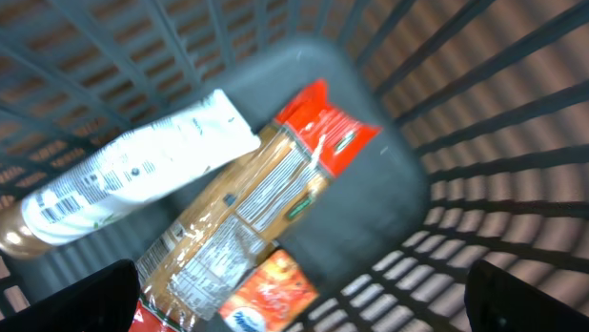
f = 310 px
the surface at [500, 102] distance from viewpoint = 7.7 inches
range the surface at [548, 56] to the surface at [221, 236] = 9.6 inches
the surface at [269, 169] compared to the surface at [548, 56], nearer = the surface at [548, 56]
